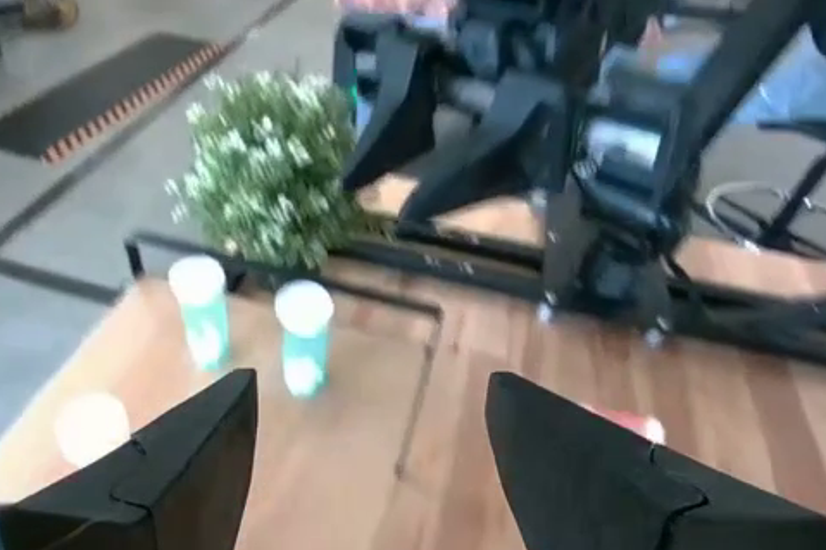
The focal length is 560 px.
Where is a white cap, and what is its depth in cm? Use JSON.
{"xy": [197, 276], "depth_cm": 29.0}
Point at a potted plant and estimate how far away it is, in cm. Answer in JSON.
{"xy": [257, 192], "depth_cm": 43.1}
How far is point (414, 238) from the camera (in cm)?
62.7
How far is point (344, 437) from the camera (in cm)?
29.2
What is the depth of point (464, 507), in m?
0.42
